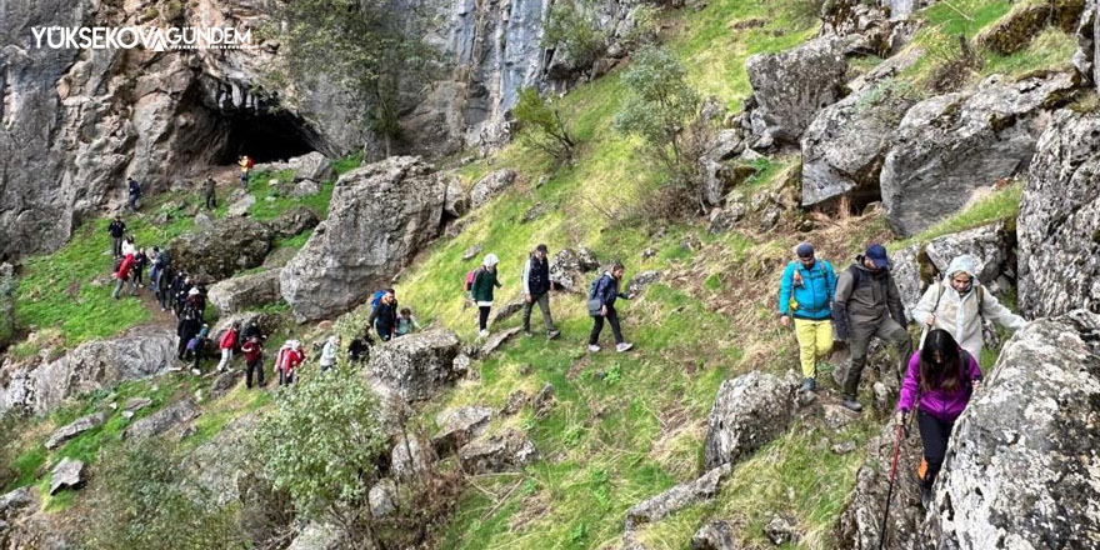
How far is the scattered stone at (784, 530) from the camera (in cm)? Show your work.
Opposite edges: (762, 531), (799, 531)
Physical span: about 32.7 cm
Span in the image = 799 - 762 = 37 px
Focal length: about 640 px
Depth = focal length * physical span / span in the image = 640 * 32.7 / 37 = 565.6 cm
